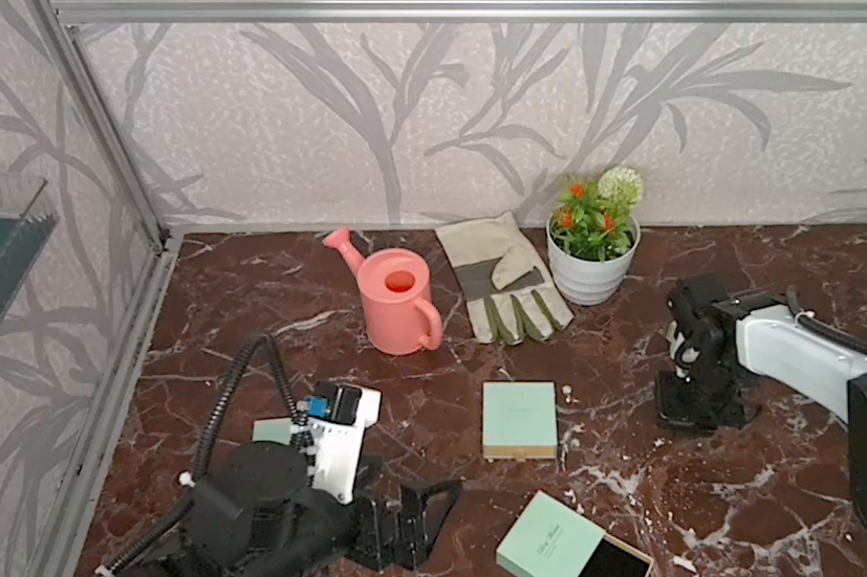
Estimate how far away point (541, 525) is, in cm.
88.9
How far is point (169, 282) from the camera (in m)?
1.180
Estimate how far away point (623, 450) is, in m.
0.986
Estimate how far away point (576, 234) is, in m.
1.038
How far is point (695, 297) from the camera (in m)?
0.843
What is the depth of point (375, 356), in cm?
108.0
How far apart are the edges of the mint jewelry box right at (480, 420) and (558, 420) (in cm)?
9.8
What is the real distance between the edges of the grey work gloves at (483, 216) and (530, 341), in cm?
24.3
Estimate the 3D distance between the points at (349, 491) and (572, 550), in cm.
36.0
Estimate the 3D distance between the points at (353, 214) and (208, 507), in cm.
81.1
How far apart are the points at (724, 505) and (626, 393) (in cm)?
18.9
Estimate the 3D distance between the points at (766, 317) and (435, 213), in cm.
64.8
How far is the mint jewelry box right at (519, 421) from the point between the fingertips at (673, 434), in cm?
20.0
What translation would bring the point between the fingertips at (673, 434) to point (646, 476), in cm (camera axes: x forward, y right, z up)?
-2.9, -4.1, -4.9
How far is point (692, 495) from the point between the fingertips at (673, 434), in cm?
8.2
